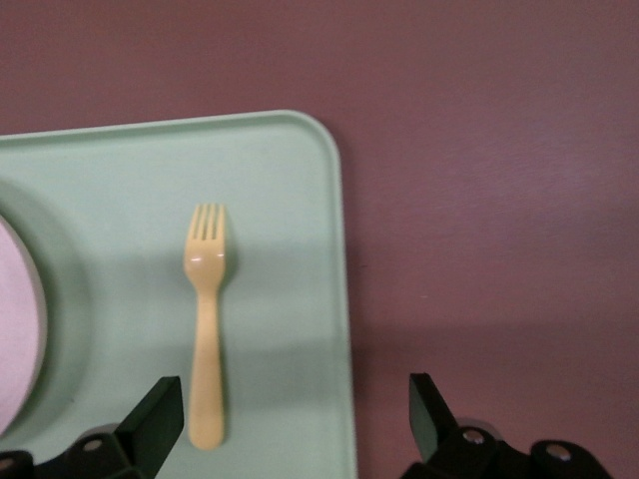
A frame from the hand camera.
The point at (x=160, y=316) appears at a camera distance of 24.8 cm.
The point at (x=270, y=317) is at a depth of 24.1 cm.
The camera's distance to the point at (x=227, y=431) comes out to 24.5 cm.
